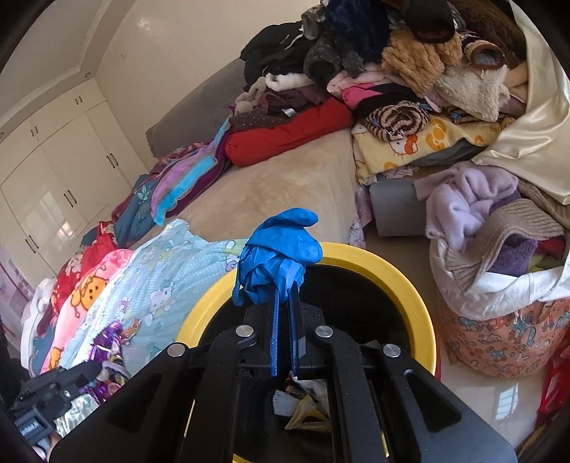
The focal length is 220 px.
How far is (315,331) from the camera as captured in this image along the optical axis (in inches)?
3.11

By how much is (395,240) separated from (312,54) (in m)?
0.746

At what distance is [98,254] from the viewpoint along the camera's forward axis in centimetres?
73.5

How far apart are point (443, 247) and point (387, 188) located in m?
0.385

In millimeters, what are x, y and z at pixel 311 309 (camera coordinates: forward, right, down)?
(98, 13, 35)

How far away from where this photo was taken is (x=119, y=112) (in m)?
2.038

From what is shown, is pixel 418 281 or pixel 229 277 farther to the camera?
pixel 418 281

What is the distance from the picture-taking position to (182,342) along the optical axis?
0.221 metres

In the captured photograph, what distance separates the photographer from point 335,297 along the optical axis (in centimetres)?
26.6

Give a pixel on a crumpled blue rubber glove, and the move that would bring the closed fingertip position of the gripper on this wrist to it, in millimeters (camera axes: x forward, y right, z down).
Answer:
(281, 256), offset (-7, -2, -24)

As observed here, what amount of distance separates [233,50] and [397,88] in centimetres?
140.7

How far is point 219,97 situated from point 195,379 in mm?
1739

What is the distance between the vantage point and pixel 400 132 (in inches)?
21.87

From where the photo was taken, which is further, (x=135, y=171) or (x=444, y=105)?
(x=135, y=171)

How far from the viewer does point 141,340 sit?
11.92 inches

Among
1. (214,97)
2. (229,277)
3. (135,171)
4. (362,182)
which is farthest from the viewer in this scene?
(135,171)

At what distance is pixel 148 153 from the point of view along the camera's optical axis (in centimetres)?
242.4

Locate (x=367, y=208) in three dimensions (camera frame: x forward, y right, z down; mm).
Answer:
(775, 316, -97)
